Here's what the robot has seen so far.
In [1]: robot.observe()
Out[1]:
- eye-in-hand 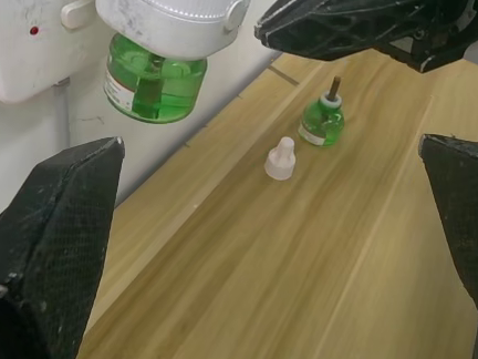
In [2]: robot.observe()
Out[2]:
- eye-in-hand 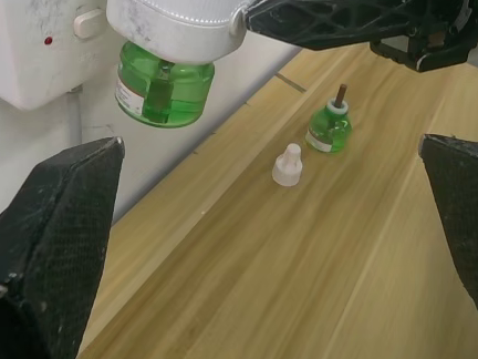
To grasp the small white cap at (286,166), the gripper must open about 26 mm.
